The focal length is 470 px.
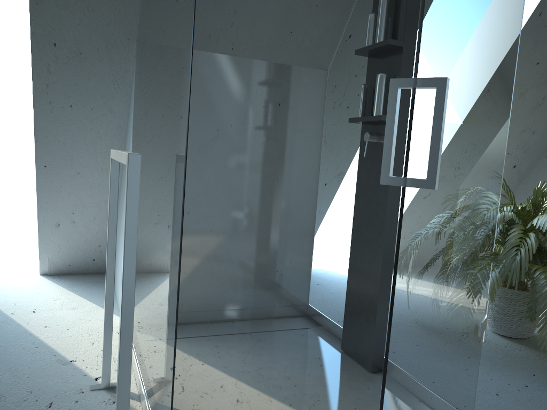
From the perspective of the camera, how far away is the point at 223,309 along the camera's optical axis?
2511 mm

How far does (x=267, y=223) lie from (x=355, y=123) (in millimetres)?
752

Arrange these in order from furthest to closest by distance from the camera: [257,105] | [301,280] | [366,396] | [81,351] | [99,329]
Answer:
[301,280] → [257,105] → [99,329] → [81,351] → [366,396]

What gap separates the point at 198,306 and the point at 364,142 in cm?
118

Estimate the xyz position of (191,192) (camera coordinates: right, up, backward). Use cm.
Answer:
(-41, 6, -237)

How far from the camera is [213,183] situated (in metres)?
2.41

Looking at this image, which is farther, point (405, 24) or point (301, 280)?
point (301, 280)

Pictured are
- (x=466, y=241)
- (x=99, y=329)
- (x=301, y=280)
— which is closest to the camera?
(x=466, y=241)

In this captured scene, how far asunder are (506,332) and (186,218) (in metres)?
1.81

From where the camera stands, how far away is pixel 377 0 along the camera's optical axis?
2052 mm

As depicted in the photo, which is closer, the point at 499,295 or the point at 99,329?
the point at 99,329

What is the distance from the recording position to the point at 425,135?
0.70m

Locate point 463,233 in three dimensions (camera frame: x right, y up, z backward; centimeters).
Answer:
(42, -6, -105)

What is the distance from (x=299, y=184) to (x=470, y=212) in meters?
1.54

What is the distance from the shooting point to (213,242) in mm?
2444

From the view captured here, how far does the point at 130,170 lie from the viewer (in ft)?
3.53

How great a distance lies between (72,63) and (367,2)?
1.40m

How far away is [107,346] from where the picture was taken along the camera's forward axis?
66.8 inches

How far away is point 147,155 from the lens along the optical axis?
171cm

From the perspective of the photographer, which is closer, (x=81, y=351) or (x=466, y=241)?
(x=466, y=241)

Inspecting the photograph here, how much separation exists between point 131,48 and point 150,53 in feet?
1.80

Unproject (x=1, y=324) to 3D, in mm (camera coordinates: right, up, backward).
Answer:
(-1281, -562, -2230)

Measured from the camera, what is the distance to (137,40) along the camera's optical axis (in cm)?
217
